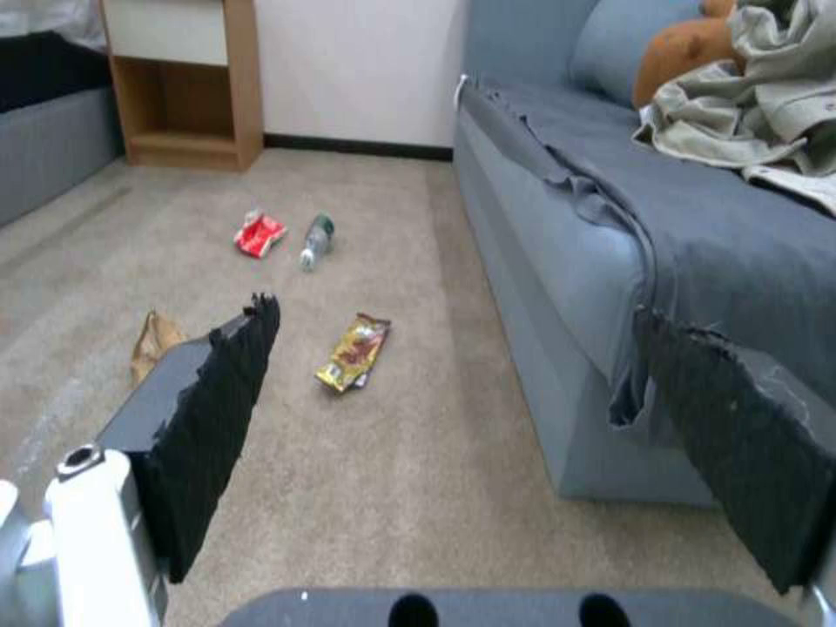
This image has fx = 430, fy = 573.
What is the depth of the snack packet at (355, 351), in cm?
82.9
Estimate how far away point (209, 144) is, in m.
1.539
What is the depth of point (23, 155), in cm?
112.5
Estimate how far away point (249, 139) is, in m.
1.637
